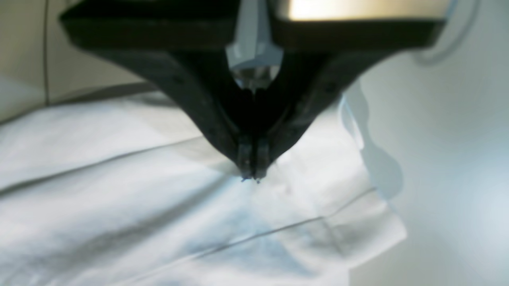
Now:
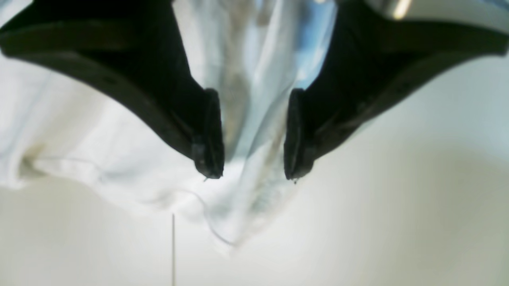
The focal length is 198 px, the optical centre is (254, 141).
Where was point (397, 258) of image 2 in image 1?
out of view
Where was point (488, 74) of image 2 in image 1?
out of view
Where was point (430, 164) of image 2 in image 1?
out of view
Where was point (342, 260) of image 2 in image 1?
out of view
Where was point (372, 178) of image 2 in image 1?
out of view
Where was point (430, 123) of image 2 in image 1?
out of view
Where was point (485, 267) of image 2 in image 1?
out of view
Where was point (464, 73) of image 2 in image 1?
out of view
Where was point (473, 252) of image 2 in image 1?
out of view
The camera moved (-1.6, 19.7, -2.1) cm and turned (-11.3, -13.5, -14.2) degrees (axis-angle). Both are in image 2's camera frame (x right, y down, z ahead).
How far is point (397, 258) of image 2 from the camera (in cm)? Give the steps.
In image 1: out of view, so can't triangulate
Estimated depth ~ 13.2 cm
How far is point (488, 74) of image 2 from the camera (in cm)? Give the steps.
In image 1: out of view, so can't triangulate
Estimated depth ~ 12.0 cm
